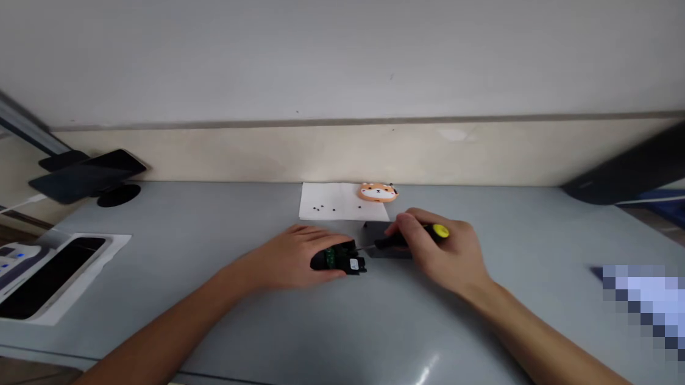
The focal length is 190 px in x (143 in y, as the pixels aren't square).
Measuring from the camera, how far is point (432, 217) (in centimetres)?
23.0

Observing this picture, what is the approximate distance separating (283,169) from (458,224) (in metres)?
0.307

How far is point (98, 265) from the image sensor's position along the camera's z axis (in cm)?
23.6

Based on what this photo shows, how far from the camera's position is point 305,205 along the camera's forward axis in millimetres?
386

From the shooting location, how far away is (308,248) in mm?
251

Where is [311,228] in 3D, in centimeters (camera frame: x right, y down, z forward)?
(-5.1, 7.5, 30.1)

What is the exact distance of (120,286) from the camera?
9.04 inches

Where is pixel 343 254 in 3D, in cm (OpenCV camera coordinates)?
(-0.2, 12.9, 31.6)

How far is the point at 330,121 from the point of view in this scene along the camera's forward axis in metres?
0.311

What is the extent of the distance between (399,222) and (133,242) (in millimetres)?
451

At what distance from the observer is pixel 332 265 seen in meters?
0.302

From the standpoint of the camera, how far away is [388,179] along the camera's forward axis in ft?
1.456

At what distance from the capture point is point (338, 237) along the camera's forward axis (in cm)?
29.2

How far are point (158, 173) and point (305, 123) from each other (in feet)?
1.240

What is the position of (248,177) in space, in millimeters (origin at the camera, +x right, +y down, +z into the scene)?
(-215, -45, 400)
